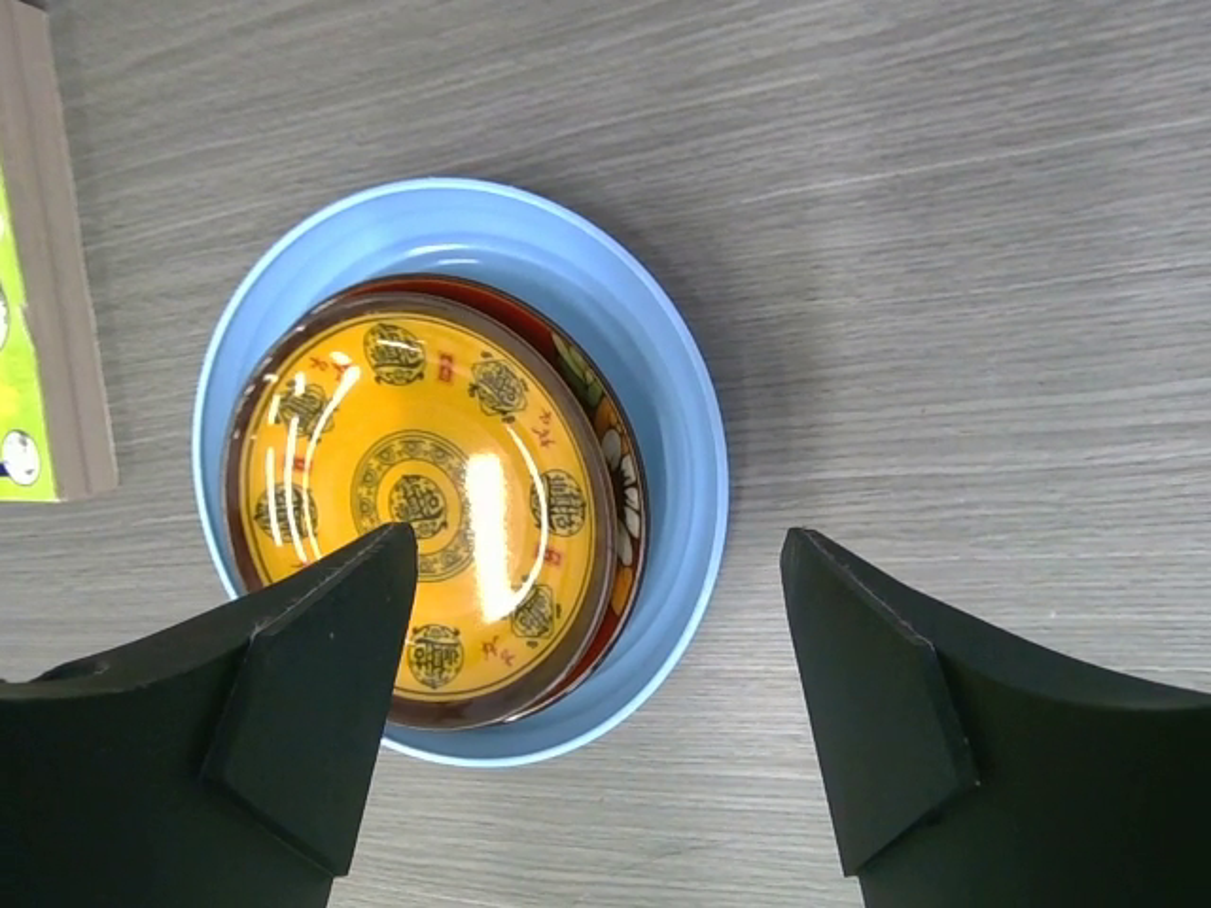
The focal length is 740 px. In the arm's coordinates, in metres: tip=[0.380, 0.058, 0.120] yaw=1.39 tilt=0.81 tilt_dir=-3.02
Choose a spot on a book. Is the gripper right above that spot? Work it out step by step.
Book: at (57, 439)
Spot straight below the gripper: (678, 483)
Error right in the image ≈ -0.256 m
Error up in the image ≈ 0.004 m
Image right, in the arm's axes = (cos(yaw), sin(yaw)) = (cos(1.39), sin(1.39)) = (0.180, 0.984)
Image up, in the arm's axes = (-sin(yaw), cos(yaw)) = (-0.984, 0.180)
Move = error right * image right + error up * image up = -0.256 * (0.180, 0.984) + 0.004 * (-0.984, 0.180) = (-0.050, -0.251) m
Target = tip + move = (0.380, 0.058) + (-0.050, -0.251) = (0.330, -0.193) m
Distance to move = sqrt((-0.050)^2 + (-0.251)^2) = 0.256 m
Lined up (within 0.02 m)? 0.256 >= 0.02, so no
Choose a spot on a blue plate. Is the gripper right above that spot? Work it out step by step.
Blue plate: at (506, 237)
Spot straight below the gripper: (678, 483)
Error right in the image ≈ -0.058 m
Error up in the image ≈ 0.076 m
Image right, in the arm's axes = (cos(yaw), sin(yaw)) = (cos(1.39), sin(1.39)) = (0.180, 0.984)
Image up, in the arm's axes = (-sin(yaw), cos(yaw)) = (-0.984, 0.180)
Move = error right * image right + error up * image up = -0.058 * (0.180, 0.984) + 0.076 * (-0.984, 0.180) = (-0.085, -0.043) m
Target = tip + move = (0.380, 0.058) + (-0.085, -0.043) = (0.295, 0.015) m
Distance to move = sqrt((-0.085)^2 + (-0.043)^2) = 0.095 m
Lined up (within 0.02 m)? 0.095 >= 0.02, so no
